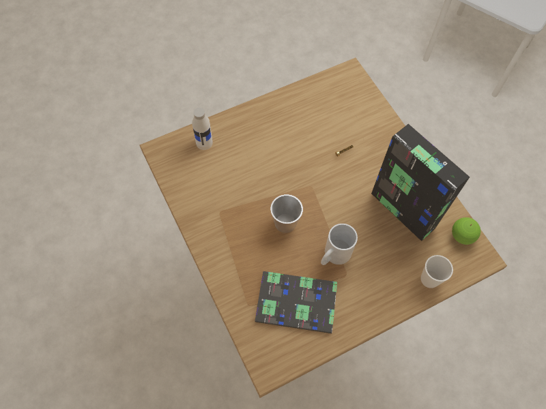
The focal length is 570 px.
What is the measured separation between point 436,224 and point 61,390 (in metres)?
1.545

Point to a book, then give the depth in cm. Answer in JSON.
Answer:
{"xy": [296, 302], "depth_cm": 142.0}

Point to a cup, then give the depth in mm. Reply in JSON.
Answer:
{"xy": [437, 270], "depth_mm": 1457}

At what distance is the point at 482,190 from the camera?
256.1 cm

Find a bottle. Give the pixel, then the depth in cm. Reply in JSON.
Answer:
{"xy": [202, 129], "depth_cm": 153.5}

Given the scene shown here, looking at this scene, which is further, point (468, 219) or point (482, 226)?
point (482, 226)

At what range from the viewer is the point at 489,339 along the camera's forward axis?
2266 mm

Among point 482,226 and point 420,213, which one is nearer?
point 420,213

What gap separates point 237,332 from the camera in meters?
1.397

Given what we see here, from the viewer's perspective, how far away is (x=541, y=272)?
2.394 m

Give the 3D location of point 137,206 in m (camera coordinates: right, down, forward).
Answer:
(-0.594, 0.007, 2.502)

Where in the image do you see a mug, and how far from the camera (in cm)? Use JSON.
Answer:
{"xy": [341, 240], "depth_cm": 150.2}

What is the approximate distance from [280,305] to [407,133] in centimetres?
51.7

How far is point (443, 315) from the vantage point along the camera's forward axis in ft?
7.564

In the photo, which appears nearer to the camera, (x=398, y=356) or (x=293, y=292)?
(x=293, y=292)

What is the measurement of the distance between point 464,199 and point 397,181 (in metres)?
1.246

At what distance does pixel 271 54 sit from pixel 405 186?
66.13 inches

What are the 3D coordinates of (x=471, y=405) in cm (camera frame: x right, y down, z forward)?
(74.9, 75.9, 215.5)

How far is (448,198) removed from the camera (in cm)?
128.7

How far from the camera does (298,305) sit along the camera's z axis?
1.417 m

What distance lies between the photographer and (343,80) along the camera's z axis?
1.742 m
